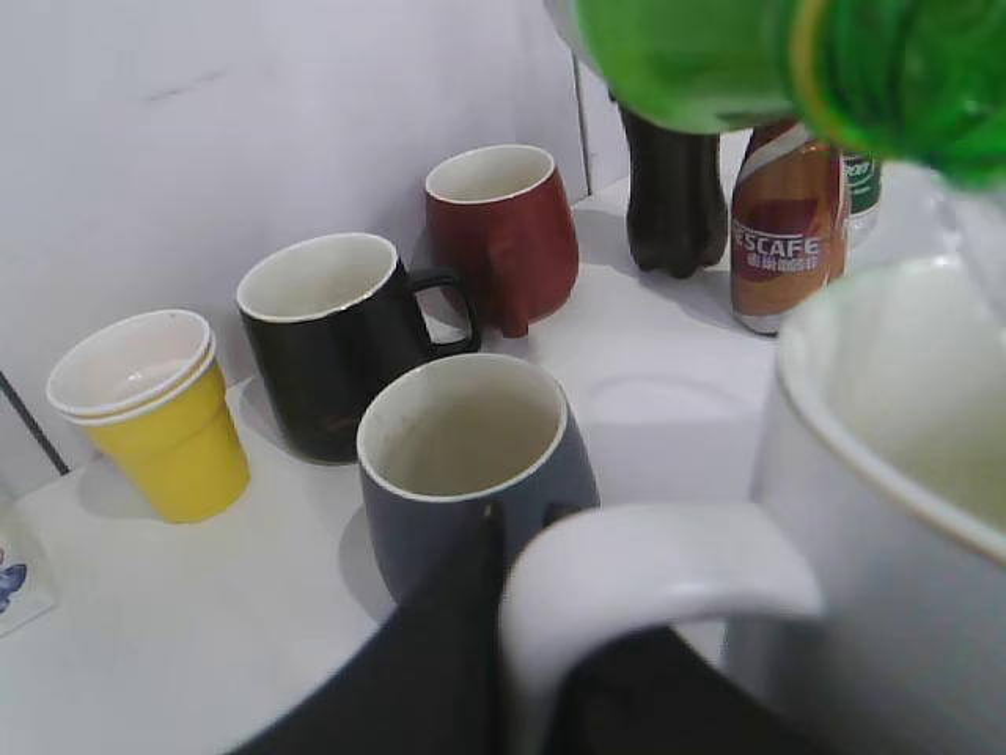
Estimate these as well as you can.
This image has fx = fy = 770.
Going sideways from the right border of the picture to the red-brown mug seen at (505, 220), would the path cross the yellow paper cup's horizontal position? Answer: no
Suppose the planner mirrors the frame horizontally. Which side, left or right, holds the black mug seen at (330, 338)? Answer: right
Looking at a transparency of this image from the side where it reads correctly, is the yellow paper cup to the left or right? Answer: left
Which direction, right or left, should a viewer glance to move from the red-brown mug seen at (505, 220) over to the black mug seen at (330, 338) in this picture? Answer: left
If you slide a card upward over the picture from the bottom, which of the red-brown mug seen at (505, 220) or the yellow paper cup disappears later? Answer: the red-brown mug
